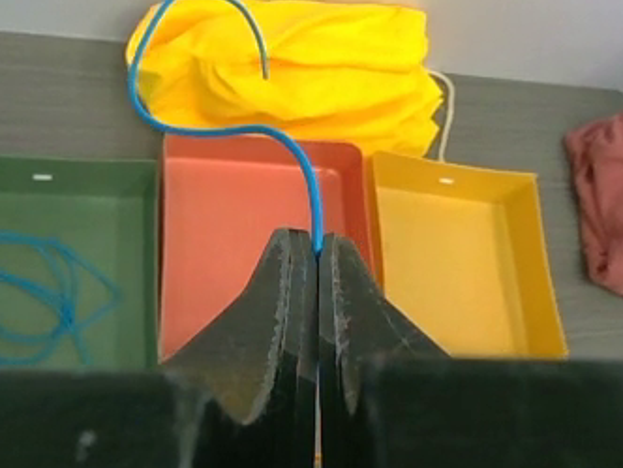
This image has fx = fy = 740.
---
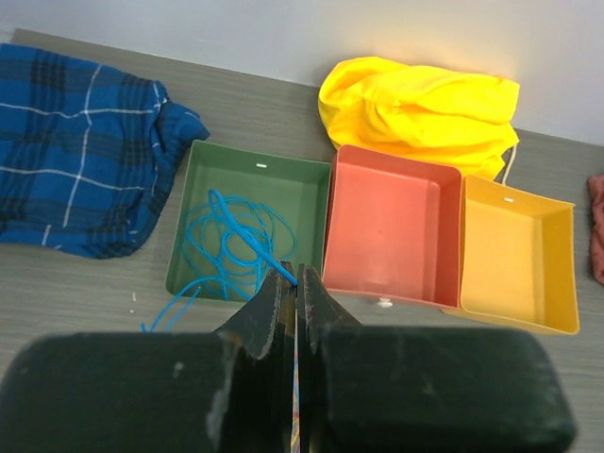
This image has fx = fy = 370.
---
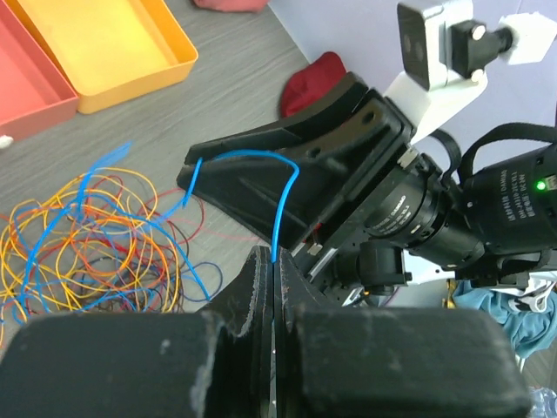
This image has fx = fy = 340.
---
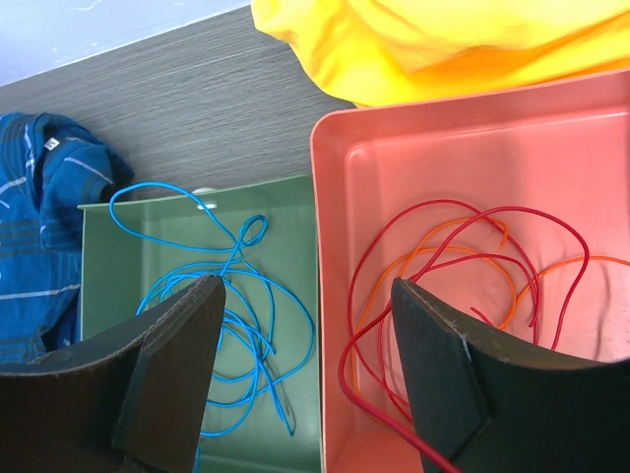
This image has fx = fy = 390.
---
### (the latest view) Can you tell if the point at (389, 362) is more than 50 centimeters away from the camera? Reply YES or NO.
NO

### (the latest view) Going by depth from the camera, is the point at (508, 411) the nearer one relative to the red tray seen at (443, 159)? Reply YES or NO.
YES

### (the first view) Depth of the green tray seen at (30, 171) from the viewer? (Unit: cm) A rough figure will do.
Somewhere near 61 centimeters.

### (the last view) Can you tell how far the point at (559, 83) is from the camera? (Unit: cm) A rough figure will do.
Around 17 centimeters.

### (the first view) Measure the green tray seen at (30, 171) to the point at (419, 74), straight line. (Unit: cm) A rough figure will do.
Somewhere around 37 centimeters.

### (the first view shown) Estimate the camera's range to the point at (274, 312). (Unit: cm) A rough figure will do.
Roughly 10 centimeters.

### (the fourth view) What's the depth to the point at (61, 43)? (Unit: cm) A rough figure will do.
The depth is 36 centimeters.

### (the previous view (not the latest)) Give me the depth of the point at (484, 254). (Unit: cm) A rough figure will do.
Estimated at 25 centimeters.

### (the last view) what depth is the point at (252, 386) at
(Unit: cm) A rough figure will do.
Depth: 29 centimeters.

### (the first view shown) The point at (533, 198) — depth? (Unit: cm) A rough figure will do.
Roughly 75 centimeters from the viewpoint.

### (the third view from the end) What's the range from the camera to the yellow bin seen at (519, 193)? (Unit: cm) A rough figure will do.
Estimated at 55 centimeters.

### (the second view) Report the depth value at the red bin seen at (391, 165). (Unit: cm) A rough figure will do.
I'd say 54 centimeters.

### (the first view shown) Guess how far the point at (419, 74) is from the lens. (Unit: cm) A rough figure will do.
Roughly 72 centimeters.

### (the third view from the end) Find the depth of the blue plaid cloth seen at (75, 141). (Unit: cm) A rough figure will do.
47 centimeters, roughly.

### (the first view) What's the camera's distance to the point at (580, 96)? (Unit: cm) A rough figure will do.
Around 93 centimeters.

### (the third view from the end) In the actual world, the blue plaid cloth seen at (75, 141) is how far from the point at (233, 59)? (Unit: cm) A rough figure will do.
26 centimeters

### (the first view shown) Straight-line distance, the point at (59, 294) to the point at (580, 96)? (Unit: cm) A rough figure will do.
My estimate is 67 centimeters.

